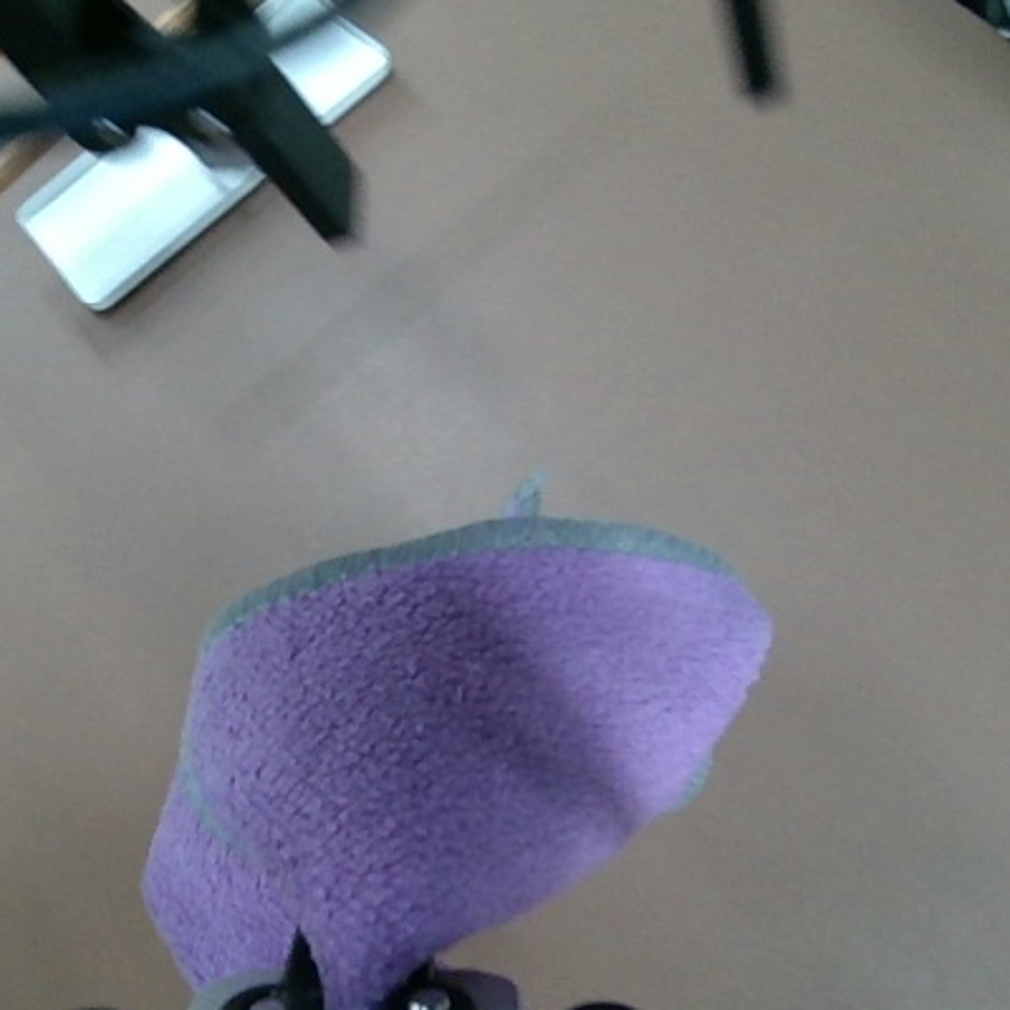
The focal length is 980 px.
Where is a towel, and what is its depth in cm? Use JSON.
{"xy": [440, 723], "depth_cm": 13.1}
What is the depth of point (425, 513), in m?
0.501
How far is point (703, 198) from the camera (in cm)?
52.1
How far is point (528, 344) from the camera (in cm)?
51.8
